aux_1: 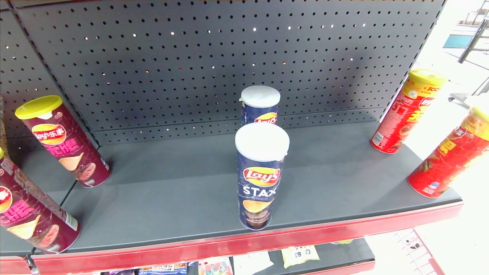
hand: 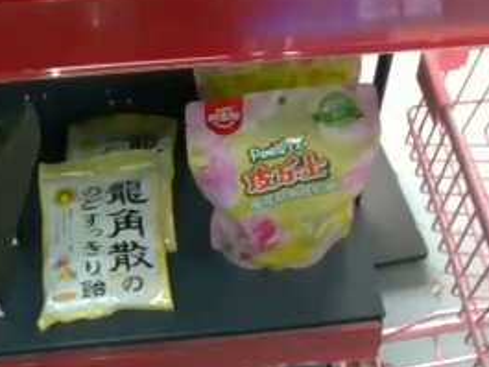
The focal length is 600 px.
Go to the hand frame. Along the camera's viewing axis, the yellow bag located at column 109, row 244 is 0.650 metres out.
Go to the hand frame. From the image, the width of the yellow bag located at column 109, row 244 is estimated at 0.126 metres.
